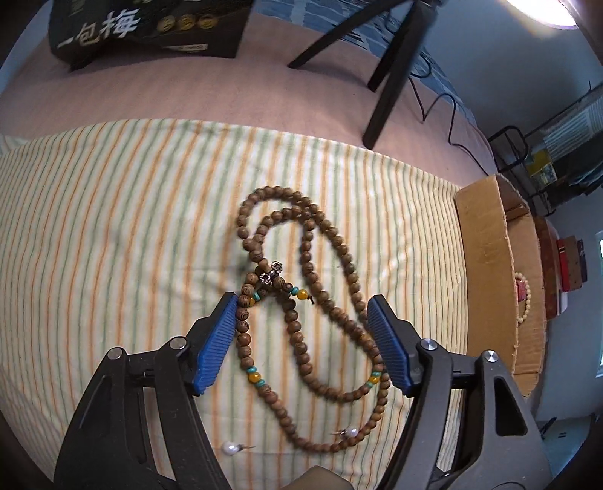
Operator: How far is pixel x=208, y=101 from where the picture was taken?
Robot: It's about 151 mm away.
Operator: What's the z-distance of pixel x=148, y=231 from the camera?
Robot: Roughly 110 mm from the viewpoint.
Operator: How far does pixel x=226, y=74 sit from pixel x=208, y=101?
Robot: Roughly 48 mm in a straight line.
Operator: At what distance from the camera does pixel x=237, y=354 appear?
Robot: About 108 mm.
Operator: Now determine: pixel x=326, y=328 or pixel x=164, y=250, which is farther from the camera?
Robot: It would be pixel x=326, y=328.
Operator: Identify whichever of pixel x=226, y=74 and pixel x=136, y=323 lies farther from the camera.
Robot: Pixel x=226, y=74 is further.
